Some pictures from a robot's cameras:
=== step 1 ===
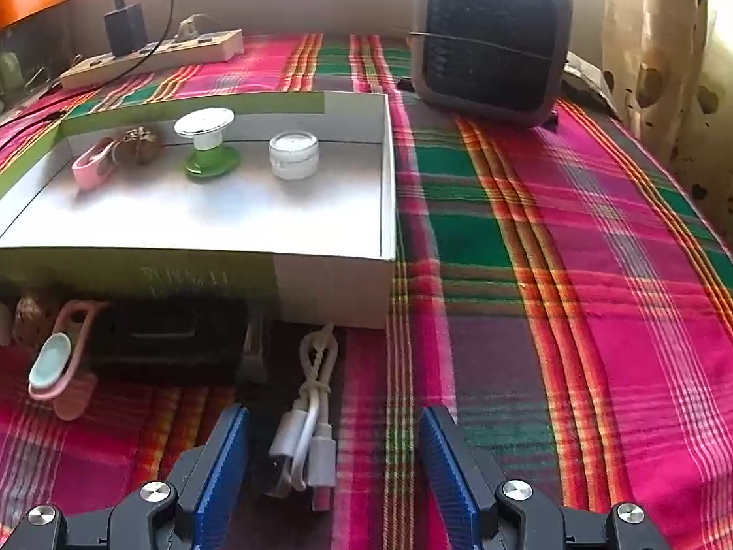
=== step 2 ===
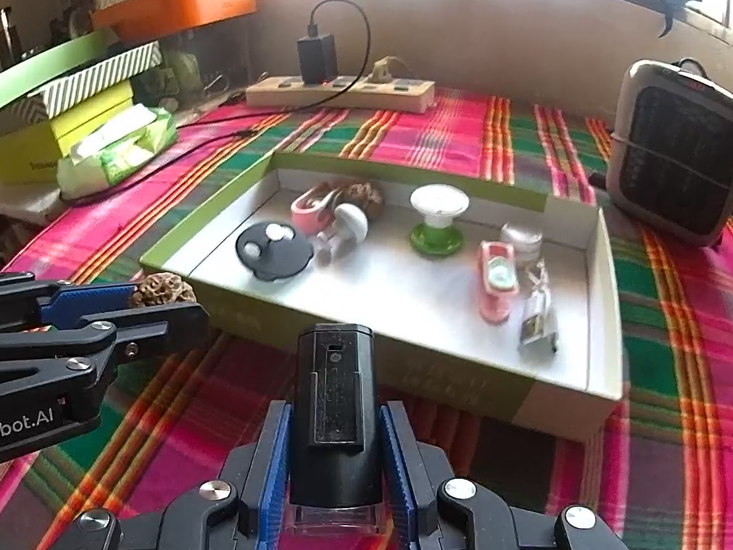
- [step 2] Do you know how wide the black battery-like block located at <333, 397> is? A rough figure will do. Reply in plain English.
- About 2 cm across.
